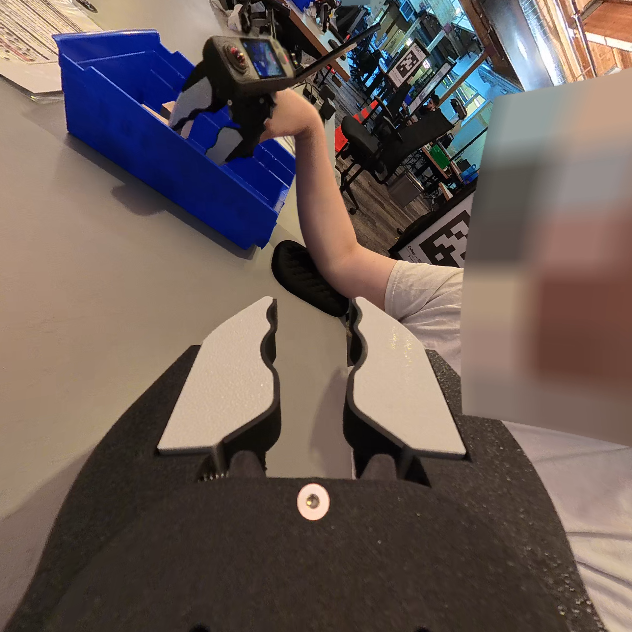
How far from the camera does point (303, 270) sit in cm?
50.4

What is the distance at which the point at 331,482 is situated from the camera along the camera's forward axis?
0.172 ft

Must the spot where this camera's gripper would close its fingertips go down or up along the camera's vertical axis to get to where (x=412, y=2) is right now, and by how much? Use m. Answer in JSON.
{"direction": "up", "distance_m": 5.656}

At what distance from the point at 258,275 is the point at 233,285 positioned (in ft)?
0.19

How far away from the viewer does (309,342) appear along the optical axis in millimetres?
449

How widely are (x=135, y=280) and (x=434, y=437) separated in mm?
350

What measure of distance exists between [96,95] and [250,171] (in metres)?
0.26

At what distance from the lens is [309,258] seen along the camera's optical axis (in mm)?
538

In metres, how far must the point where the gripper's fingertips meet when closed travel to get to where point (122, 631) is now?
0.12

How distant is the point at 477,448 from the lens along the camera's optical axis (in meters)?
0.06

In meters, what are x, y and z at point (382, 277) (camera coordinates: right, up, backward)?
(0.123, 0.070, -0.491)

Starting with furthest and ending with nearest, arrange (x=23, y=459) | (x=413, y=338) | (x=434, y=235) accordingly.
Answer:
(x=434, y=235)
(x=23, y=459)
(x=413, y=338)

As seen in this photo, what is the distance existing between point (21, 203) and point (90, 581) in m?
0.39

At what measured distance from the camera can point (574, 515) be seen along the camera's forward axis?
240 mm

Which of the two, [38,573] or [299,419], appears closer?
[38,573]

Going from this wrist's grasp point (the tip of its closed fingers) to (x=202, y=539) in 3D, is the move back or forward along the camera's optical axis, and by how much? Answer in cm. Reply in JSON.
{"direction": "back", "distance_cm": 10.0}

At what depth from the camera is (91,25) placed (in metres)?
0.47

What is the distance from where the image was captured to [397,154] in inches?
84.96

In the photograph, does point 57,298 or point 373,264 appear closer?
point 57,298

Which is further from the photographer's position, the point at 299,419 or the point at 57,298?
the point at 299,419

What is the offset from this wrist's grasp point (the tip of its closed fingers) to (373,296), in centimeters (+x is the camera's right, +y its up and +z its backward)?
(11.0, 2.9, -36.0)

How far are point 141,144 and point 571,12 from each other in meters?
6.63

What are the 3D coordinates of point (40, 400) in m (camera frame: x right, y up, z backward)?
(-0.223, -0.068, -0.214)

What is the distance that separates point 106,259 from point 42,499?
0.23 metres

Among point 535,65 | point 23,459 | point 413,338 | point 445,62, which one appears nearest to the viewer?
point 413,338

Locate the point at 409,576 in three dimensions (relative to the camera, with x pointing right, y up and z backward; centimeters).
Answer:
(1.4, -4.0, -4.1)

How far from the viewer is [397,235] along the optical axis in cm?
333.4
